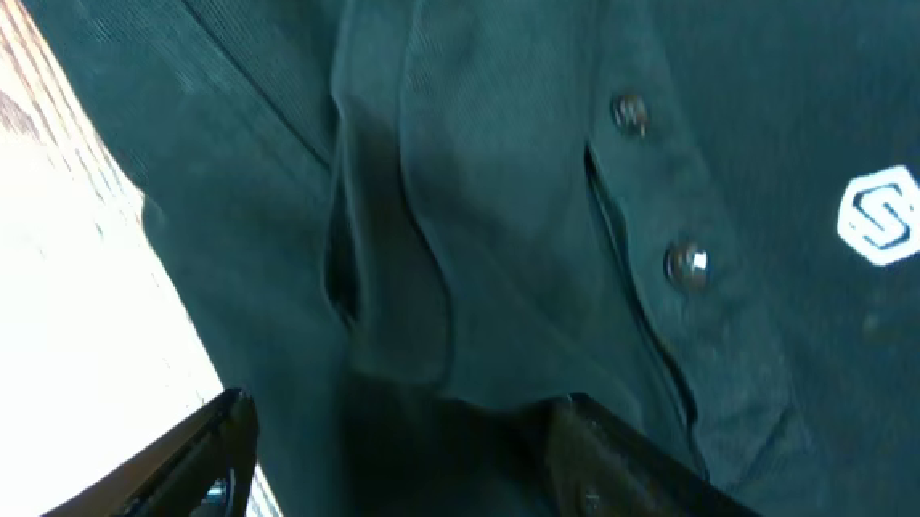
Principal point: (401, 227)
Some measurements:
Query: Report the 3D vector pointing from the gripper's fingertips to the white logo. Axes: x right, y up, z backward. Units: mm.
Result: [119, 39, -34]
